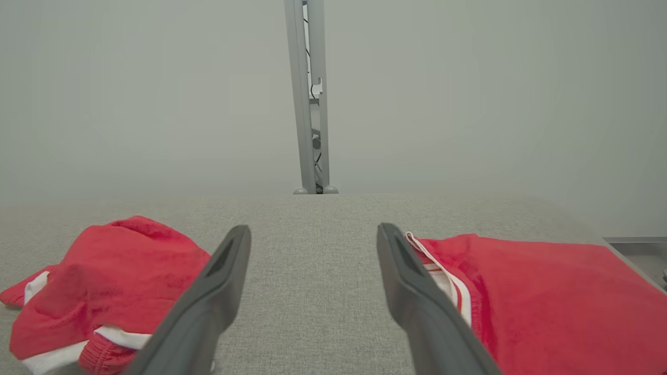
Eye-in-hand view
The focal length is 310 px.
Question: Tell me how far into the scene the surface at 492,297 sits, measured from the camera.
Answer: 24.4 cm

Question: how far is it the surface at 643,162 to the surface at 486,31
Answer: 50.7 cm

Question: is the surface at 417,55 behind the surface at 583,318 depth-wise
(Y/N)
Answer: Y

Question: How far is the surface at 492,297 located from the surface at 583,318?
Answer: 6.6 cm

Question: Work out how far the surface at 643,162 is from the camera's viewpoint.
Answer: 77.0 cm

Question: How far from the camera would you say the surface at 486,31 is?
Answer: 66.0 cm

